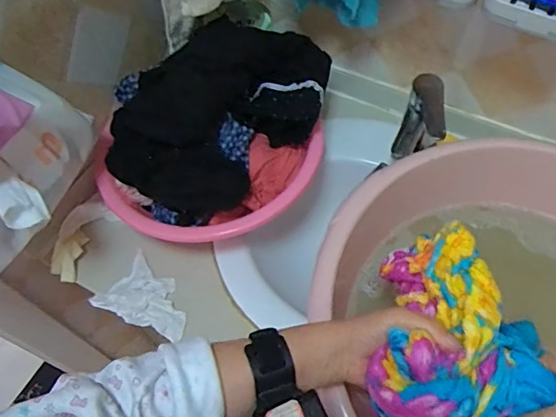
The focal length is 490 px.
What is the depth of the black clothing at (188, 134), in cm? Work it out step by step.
Edges: (134, 197), (307, 37)
True size ≈ 33.8 cm
Apparent size = √((307 - 134)² + (197 - 37)²) = 236 px
Distance = focal length × true size / apparent size = 490 × 33.8 / 236 = 70.2 cm
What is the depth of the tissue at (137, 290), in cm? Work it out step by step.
Edges: (117, 281), (181, 338)
True size ≈ 12.6 cm
Apparent size = √((181 - 117)² + (338 - 281)²) = 86 px
Distance = focal length × true size / apparent size = 490 × 12.6 / 86 = 71.8 cm
